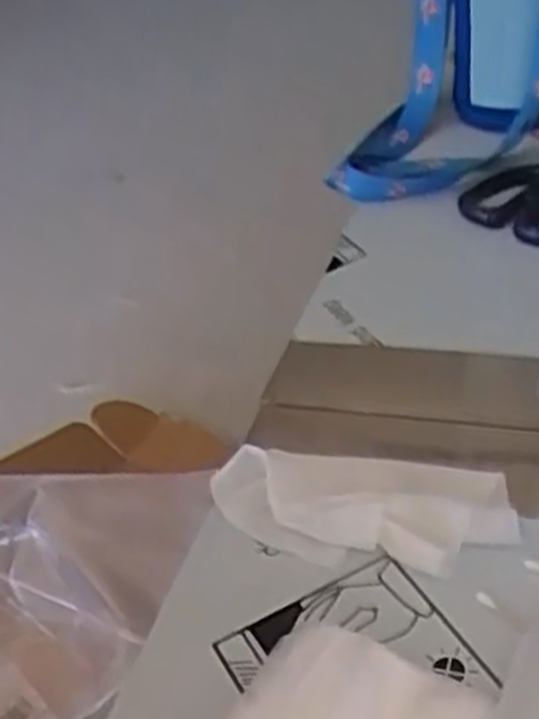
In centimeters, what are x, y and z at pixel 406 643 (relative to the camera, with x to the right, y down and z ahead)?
(5.7, 11.9, 37.3)

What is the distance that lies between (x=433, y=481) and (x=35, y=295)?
155.1 centimetres

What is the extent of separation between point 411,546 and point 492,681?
7.6 cm

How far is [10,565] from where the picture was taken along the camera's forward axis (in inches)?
37.95

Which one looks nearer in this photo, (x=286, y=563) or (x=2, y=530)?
(x=286, y=563)

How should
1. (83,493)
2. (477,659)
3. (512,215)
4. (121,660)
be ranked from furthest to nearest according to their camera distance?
(83,493) > (121,660) > (512,215) > (477,659)

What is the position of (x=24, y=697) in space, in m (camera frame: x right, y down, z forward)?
(-0.238, 0.328, 0.886)

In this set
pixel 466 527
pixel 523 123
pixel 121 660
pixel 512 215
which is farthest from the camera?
pixel 121 660

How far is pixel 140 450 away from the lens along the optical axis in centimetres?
119.0

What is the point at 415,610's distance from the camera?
0.390 meters

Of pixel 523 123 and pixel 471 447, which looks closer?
pixel 471 447

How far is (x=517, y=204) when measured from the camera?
645 millimetres

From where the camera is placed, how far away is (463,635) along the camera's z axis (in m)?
0.372

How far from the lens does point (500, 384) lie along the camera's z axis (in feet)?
1.653

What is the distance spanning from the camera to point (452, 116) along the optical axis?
791 millimetres

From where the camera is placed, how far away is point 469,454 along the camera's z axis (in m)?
0.466

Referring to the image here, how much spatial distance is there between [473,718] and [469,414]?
199mm

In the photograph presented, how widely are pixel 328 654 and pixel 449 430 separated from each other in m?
0.179

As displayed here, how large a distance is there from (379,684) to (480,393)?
0.695ft

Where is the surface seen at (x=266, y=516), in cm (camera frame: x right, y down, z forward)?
(-0.2, 7.5, 43.6)

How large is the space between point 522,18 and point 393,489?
43.2 cm

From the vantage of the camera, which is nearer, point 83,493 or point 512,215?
point 512,215

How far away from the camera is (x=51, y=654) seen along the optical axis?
90.9 centimetres
